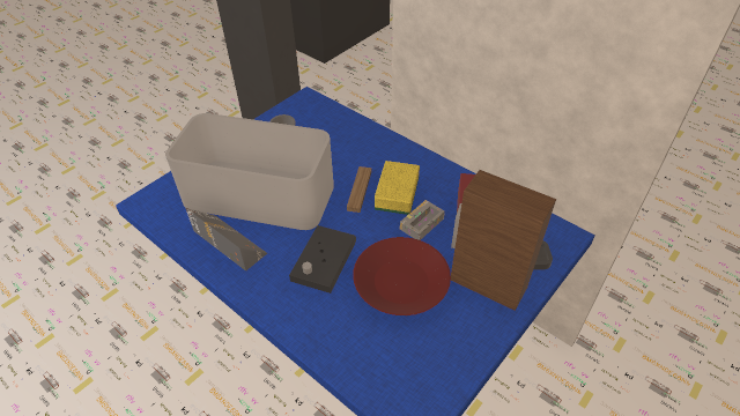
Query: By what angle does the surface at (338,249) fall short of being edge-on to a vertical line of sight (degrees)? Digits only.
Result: 90
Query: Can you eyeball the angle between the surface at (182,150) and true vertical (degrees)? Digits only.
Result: 0
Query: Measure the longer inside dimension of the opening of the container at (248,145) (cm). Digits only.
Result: 26
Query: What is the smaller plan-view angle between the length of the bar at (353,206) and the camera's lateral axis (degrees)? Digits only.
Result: 79
